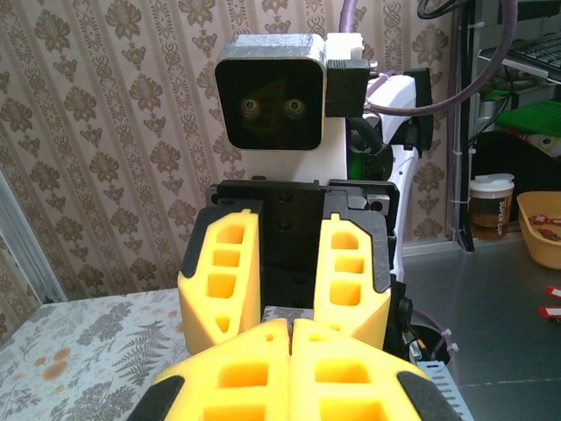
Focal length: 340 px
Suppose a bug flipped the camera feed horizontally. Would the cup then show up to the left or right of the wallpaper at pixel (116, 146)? left
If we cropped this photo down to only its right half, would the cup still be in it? yes
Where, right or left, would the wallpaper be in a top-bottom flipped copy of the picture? left
